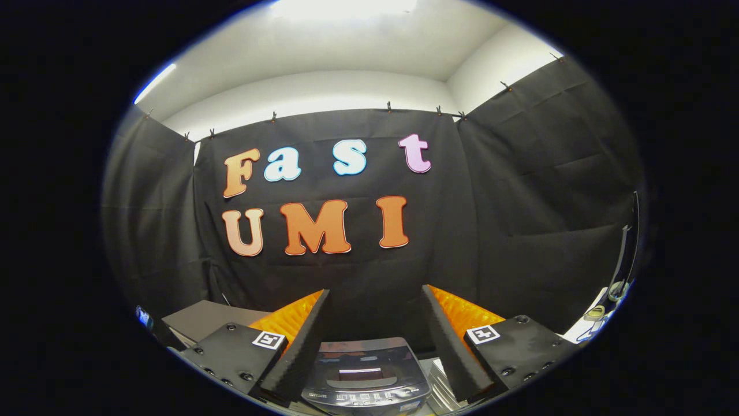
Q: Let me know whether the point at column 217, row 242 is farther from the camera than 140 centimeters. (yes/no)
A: No.
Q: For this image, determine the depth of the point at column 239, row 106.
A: Roughly 118.0 centimeters.
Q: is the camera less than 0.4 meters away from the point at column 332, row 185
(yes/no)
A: No.
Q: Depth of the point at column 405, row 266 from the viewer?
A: Roughly 100.1 centimeters.
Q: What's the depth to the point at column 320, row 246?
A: Roughly 95.3 centimeters.
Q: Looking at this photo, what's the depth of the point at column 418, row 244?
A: Roughly 103.2 centimeters.
